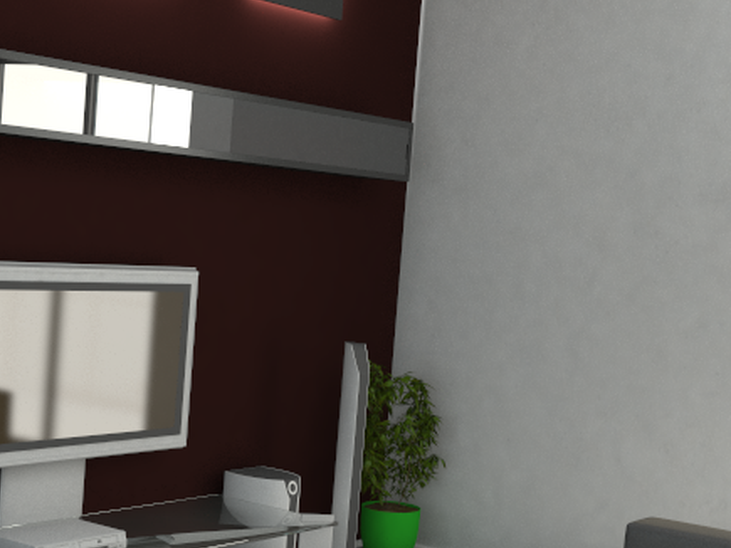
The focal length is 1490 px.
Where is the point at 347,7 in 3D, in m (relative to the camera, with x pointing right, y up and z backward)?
(-0.09, 1.35, -7.63)

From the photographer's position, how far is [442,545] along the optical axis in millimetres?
7989

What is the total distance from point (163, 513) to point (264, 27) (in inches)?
91.5

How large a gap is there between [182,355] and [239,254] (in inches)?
28.6

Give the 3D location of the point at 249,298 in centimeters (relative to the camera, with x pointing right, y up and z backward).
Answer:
(-55, -12, -724)

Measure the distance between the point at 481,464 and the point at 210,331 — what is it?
172cm

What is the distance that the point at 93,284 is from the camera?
243 inches

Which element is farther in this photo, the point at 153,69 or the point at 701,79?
the point at 701,79

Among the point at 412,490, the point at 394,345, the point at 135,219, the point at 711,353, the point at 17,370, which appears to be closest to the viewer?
the point at 17,370

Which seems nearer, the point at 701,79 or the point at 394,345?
the point at 701,79

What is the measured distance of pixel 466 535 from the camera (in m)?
7.90

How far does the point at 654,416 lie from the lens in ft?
23.8

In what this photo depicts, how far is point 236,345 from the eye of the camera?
719 cm

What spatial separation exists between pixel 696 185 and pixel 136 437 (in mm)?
2891

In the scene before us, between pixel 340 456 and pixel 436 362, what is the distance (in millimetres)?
1008

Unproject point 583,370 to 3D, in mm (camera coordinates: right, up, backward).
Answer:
(1107, -490, -7485)

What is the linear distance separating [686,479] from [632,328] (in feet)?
2.60

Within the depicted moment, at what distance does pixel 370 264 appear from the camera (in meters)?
7.98

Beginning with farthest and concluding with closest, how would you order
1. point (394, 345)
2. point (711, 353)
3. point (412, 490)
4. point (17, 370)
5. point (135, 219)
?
point (394, 345)
point (412, 490)
point (711, 353)
point (135, 219)
point (17, 370)

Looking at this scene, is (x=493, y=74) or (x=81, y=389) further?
(x=493, y=74)

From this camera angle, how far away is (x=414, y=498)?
777cm

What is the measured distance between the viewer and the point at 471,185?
312 inches

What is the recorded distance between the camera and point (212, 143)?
21.3 feet
